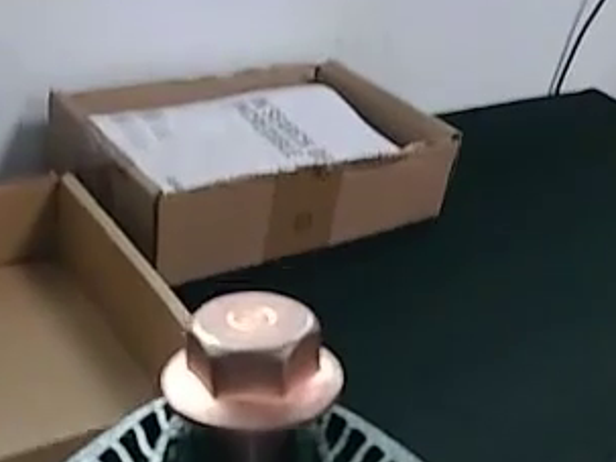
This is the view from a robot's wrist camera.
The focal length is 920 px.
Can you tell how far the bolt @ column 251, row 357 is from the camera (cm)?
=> roughly 11.3 cm
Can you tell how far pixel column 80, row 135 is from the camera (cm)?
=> roughly 47.9 cm
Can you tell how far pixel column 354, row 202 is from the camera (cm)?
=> roughly 52.9 cm
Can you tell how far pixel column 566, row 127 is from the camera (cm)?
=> roughly 81.1 cm
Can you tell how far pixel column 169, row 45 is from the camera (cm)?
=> roughly 54.1 cm
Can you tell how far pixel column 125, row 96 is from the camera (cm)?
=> roughly 50.9 cm
